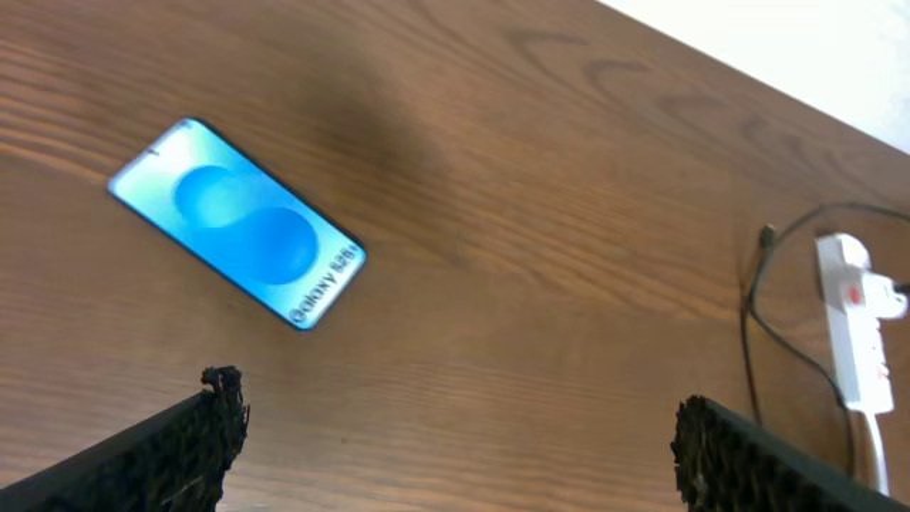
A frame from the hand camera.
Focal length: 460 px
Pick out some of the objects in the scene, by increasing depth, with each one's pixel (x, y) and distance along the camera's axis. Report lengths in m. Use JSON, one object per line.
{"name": "light blue smartphone box", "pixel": [191, 184], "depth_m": 0.310}
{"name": "white power strip", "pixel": [856, 297], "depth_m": 0.505}

